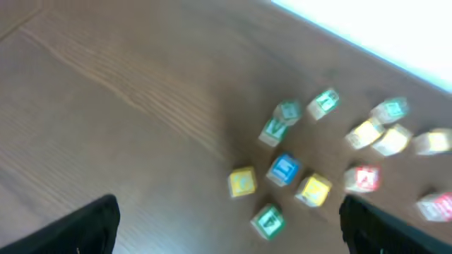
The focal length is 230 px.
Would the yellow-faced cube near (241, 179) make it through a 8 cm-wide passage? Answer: Yes
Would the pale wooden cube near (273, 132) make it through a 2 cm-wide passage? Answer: No
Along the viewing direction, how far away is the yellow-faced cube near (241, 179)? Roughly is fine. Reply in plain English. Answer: In this image, the depth of the yellow-faced cube near (241, 179) is roughly 32 cm.
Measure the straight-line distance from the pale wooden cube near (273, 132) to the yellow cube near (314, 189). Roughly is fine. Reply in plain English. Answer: The distance separating the pale wooden cube near (273, 132) and the yellow cube near (314, 189) is roughly 10 cm.
